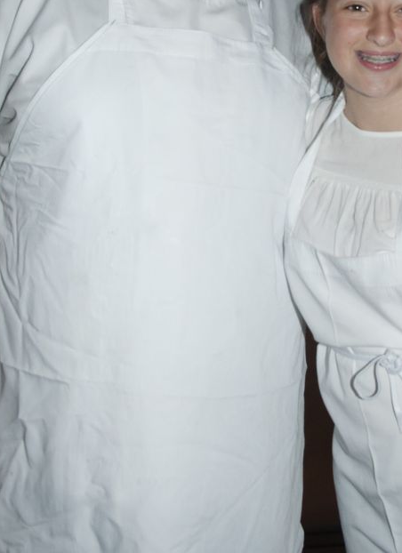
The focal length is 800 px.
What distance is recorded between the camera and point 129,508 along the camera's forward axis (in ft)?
4.03

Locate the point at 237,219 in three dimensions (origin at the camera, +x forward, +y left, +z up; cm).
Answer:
(125, -6, 9)

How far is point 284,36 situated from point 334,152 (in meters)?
0.27

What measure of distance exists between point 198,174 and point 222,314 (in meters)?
0.22

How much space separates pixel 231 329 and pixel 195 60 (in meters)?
0.42

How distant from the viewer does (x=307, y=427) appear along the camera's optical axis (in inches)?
95.0

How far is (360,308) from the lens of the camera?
1180 millimetres

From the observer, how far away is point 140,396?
3.99 ft

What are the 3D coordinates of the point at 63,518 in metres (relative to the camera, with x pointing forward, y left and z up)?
(1.25, 0.21, -0.36)

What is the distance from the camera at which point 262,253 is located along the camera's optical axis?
1.28 metres

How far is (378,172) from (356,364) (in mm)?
291

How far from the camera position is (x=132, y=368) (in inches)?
47.9

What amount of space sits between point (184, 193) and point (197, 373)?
278 millimetres

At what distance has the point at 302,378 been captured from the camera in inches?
56.3

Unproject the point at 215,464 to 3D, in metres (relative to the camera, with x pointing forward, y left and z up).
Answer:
(1.27, -0.02, -0.29)

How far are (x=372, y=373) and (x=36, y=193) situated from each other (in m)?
0.58

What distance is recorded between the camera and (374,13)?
1.15 metres

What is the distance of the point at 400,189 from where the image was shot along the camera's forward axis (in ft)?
3.70
